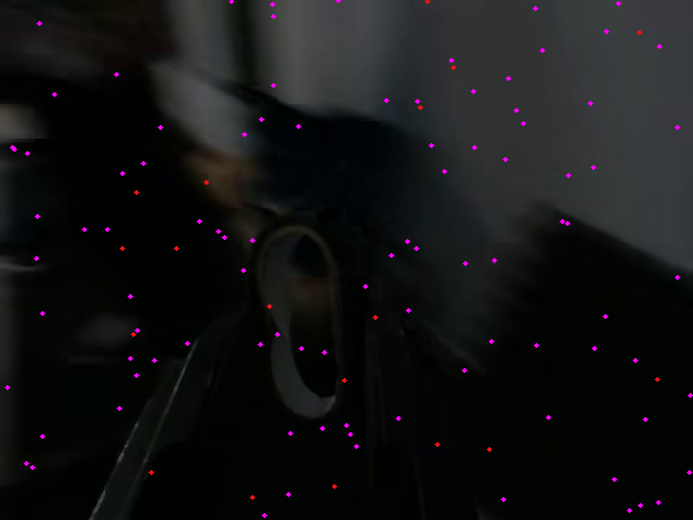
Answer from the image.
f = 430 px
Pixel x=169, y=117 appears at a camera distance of 849 millimetres.
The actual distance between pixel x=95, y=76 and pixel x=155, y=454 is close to 936 millimetres.
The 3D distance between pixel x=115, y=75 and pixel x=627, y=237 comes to 1020 millimetres.
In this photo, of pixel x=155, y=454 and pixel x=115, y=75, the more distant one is pixel x=115, y=75.
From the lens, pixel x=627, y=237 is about 811 millimetres away.
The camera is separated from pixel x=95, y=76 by 805 millimetres.
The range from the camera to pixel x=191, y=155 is 943 millimetres.
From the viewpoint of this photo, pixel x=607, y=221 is 820 millimetres away.
